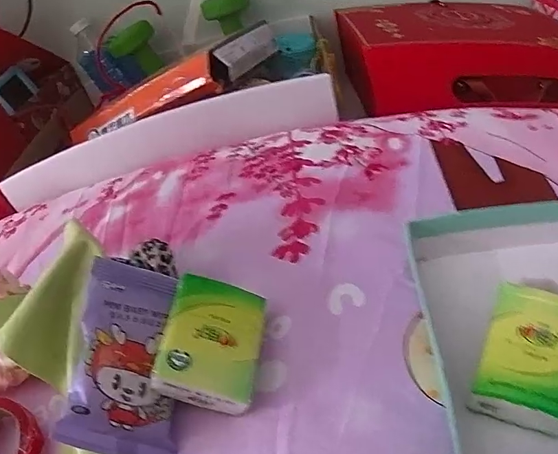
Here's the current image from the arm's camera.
How much distance separates the camera from the spot at (398, 254)?
Roughly 24.9 cm.
Do you think the spot at (75, 371) or the spot at (73, 161) is closer to the camera?
The spot at (75, 371).
The spot at (216, 329) and the spot at (139, 144): which is further from the camera?
The spot at (139, 144).
Ranking the spot at (192, 360) and the spot at (264, 98) by distance from the camera, which comes out farther?
The spot at (264, 98).
How far is the spot at (139, 144) located from the spot at (73, 161)?
Roughly 8.5 cm.
